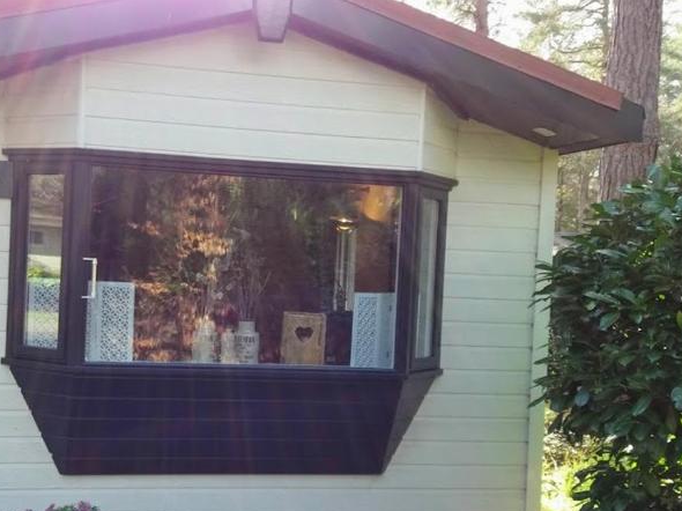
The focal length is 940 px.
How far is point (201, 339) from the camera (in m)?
4.969
